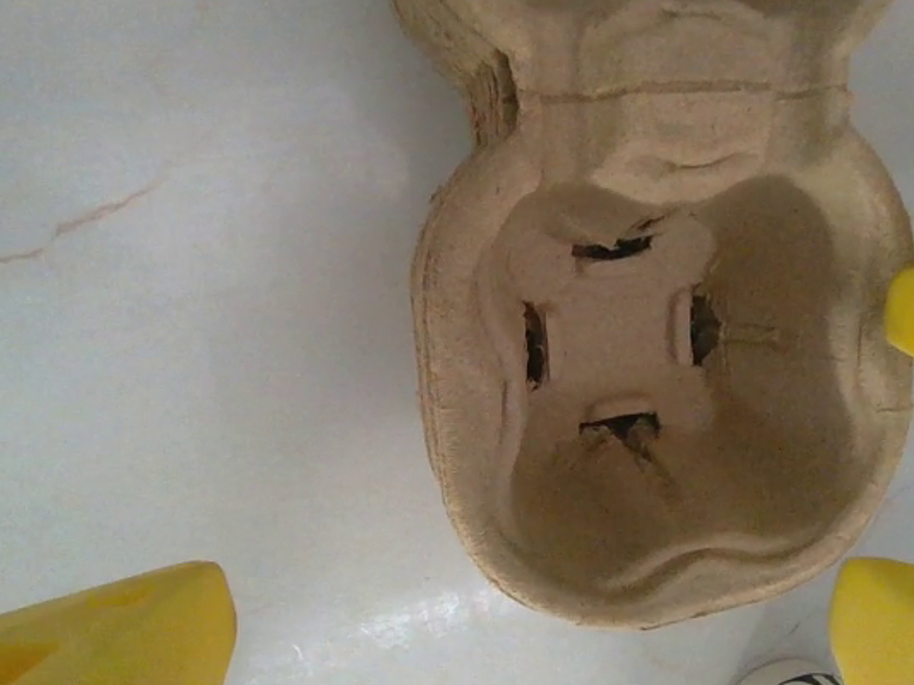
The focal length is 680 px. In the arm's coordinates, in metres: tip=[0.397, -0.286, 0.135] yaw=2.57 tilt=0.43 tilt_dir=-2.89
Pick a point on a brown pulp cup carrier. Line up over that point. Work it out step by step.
Brown pulp cup carrier: at (664, 387)
Spot straight below the gripper: (473, 505)
Error right in the picture ~ 0.062 m
Error up in the picture ~ 0.011 m
Picture right, in the arm's axes = (cos(yaw), sin(yaw)) = (cos(2.57), sin(2.57)) = (-0.841, 0.541)
Picture up, in the arm's axes = (-sin(yaw), cos(yaw)) = (-0.541, -0.841)
Move = error right * picture right + error up * picture up = 0.062 * (-0.841, 0.541) + 0.011 * (-0.541, -0.841) = (-0.058, 0.024) m
New position = tip + move = (0.397, -0.286) + (-0.058, 0.024) = (0.339, -0.262) m
Length of the move = sqrt((-0.058)**2 + 0.024**2) = 0.063 m
Already lined up (within 0.02 m)? 0.063 >= 0.02, so no
